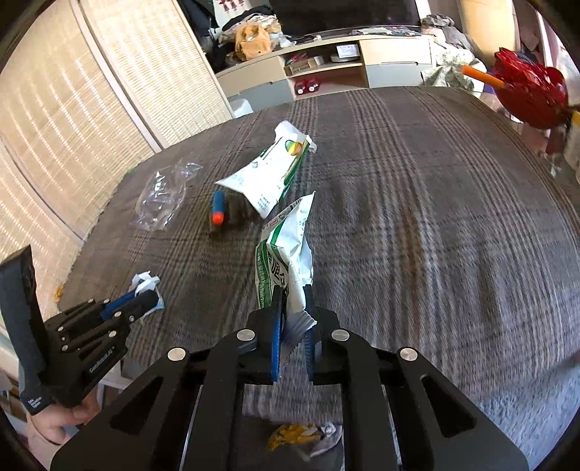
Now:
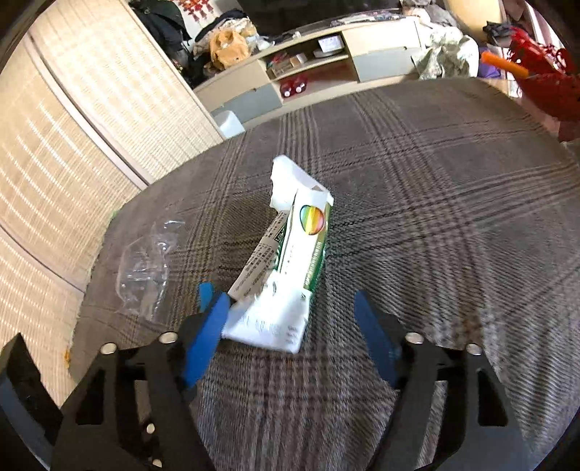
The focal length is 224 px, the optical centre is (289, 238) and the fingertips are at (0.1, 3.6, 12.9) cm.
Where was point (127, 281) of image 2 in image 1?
[148, 200]
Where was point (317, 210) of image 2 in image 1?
[298, 143]
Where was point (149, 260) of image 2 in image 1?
[170, 187]
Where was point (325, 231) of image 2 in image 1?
[301, 154]
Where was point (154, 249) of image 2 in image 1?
[177, 177]
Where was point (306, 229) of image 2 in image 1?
[289, 151]
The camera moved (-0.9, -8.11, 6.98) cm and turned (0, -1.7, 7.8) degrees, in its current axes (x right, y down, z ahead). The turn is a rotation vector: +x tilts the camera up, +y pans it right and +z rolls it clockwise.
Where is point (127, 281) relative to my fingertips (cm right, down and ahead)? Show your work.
Match in image 1: (148, 200)
Lens distortion: too large to triangulate
Estimated depth: about 21.5 cm
Right of the camera: about -19.6 cm
Down from the camera: about 5.3 cm
From the fingertips = (right, down, depth) - fingertips = (-19.6, 5.3, 21.5) - (0.1, 3.6, 12.9) = (-19.7, 1.7, 8.6) cm
Would closing now pinch that exact spot? no
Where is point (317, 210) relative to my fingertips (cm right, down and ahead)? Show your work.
Match in image 1: (298, 143)
Lens distortion: too large to triangulate
Estimated depth: about 15.9 cm
Right of the camera = (x - centre x) * depth / focal length = (317 - 289) * 15.9 / 224 = 2.0 cm
Down from the camera = (y - centre y) * depth / focal length = (210 - 238) * 15.9 / 224 = -2.0 cm
From the fingertips = (right, down, depth) - fingertips = (2.0, -2.0, 15.9) - (0.1, 3.6, 12.9) = (1.9, -5.6, 3.0) cm
Would closing now pinch that exact spot? no
